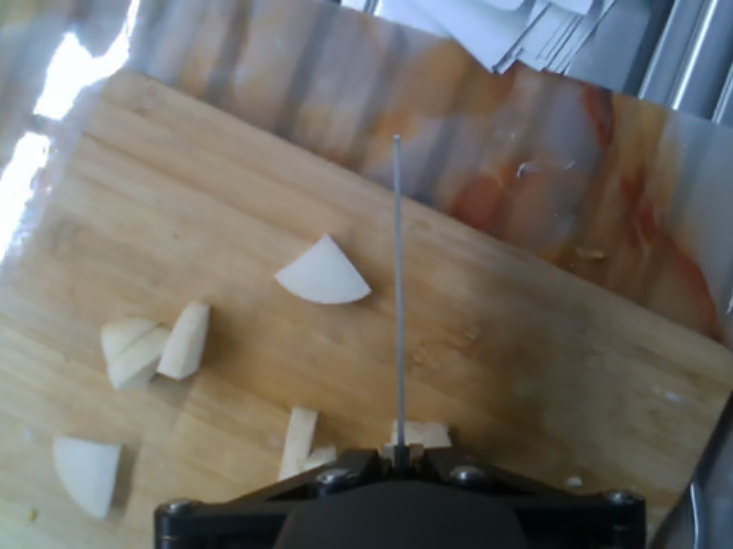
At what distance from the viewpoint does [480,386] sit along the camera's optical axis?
1.063 feet

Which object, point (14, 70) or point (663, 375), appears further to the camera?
point (14, 70)

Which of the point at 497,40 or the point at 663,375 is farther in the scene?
the point at 497,40

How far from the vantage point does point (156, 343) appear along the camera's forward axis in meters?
0.327

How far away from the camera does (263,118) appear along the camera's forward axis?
354 mm

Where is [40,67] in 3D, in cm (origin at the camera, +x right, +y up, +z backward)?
(-16.6, 10.6, -36.5)

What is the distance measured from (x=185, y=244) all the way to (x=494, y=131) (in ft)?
0.530

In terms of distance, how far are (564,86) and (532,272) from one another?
98 mm

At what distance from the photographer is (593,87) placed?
34.1 centimetres

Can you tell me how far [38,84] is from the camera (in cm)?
36.4

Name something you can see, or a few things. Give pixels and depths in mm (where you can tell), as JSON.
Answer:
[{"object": "knife", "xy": [397, 290]}, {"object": "radish wedge", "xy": [324, 273], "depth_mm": 326}]

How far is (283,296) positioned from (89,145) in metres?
0.119

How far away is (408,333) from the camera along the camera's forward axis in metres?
0.328

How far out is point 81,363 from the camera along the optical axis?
340 millimetres

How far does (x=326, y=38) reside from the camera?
35.3 cm

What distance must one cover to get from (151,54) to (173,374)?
166 mm

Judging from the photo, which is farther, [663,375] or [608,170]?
[608,170]

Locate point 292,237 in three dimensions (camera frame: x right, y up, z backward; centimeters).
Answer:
(-3.6, 1.8, -33.5)
